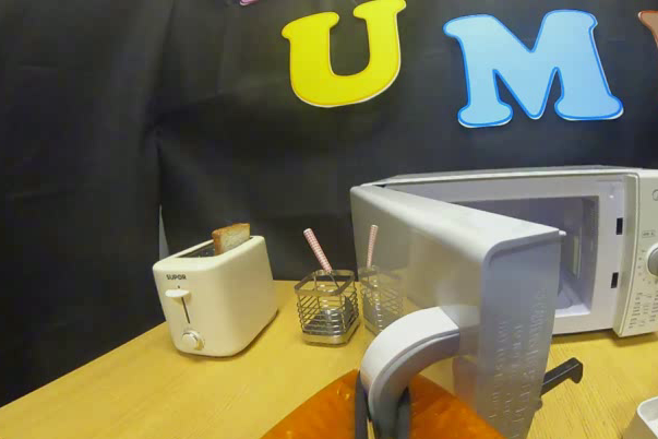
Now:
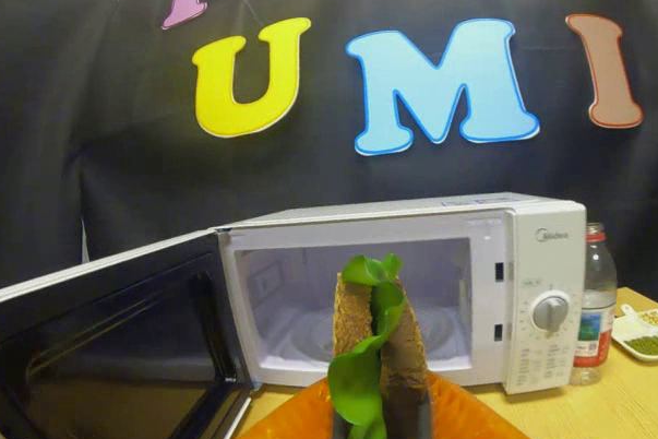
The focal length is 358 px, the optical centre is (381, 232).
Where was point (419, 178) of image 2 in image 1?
[519, 150]
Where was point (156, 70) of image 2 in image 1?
[240, 43]
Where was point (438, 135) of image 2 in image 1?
[535, 112]
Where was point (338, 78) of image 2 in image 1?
[437, 55]
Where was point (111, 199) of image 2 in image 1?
[193, 169]
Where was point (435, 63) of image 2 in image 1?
[529, 47]
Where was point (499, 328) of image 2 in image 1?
[615, 275]
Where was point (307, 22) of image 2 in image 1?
[402, 2]
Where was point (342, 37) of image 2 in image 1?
[437, 18]
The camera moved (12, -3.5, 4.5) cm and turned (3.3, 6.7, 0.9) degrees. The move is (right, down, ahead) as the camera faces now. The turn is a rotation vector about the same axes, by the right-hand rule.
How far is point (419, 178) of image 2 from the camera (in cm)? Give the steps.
In image 1: (519, 150)
Lens distortion: too large to triangulate
Depth by eye ≈ 63.8 cm
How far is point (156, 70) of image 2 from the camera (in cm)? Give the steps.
In image 1: (240, 43)
Lens distortion: too large to triangulate
Depth by eye ≈ 71.0 cm
